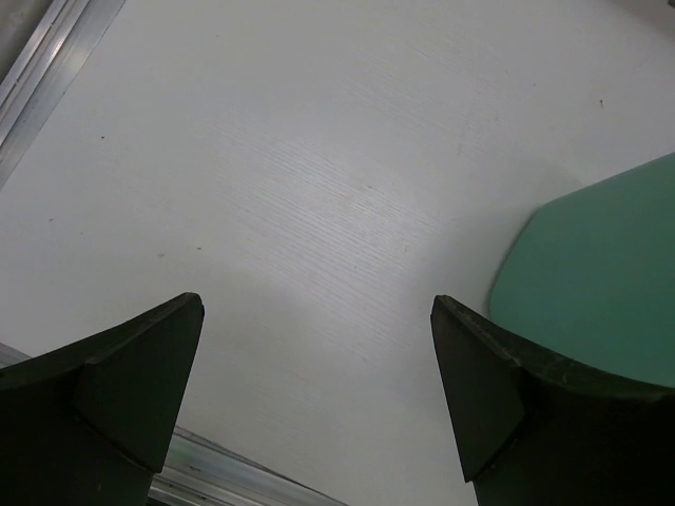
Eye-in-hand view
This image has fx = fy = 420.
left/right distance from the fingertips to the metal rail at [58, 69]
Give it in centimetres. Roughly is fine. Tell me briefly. For the metal rail at [58, 69]: 26 cm left.
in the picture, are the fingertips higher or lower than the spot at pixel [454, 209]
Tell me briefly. The fingertips are lower in the picture.
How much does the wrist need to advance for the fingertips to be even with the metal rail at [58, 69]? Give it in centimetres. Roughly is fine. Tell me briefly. Looks like 31 cm.
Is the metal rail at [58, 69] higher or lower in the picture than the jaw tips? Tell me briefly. The metal rail at [58, 69] is higher in the picture.
